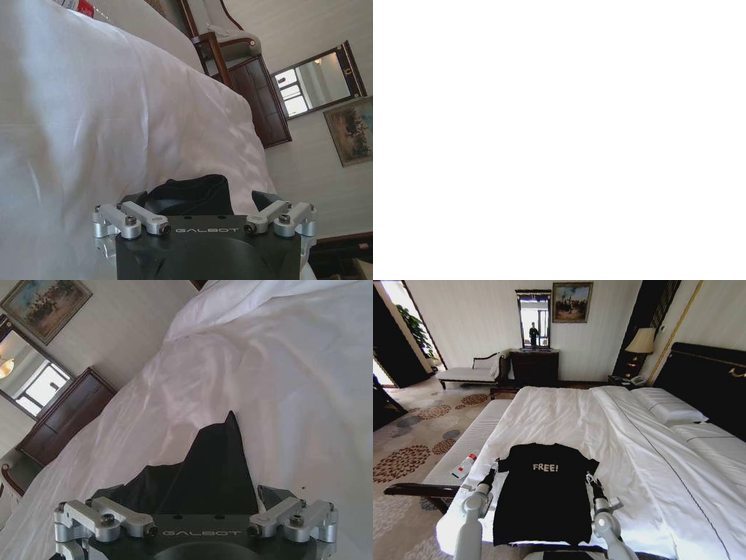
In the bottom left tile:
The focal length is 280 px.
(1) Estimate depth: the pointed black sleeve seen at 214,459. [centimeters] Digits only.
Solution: 32.1
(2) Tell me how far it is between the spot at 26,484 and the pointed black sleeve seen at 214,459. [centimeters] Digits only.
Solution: 308.6
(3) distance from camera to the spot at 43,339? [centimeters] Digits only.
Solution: 317.7
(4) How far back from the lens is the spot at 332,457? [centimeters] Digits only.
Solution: 22.1
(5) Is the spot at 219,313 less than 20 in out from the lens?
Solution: No.
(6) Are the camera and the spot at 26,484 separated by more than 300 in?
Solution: No.
